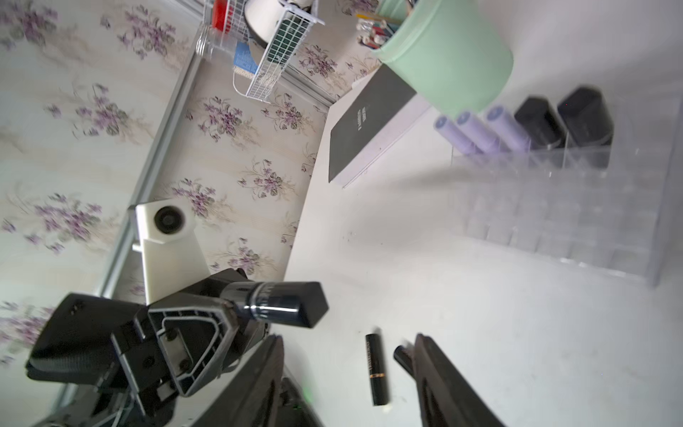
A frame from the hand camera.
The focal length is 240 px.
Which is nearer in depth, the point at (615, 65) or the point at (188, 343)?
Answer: Of the point at (615, 65) and the point at (188, 343), the one in front from the camera's view is the point at (188, 343).
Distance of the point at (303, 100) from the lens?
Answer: The camera is separated from the point at (303, 100) by 0.820 m.
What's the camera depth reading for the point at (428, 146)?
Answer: The depth of the point at (428, 146) is 0.384 m.
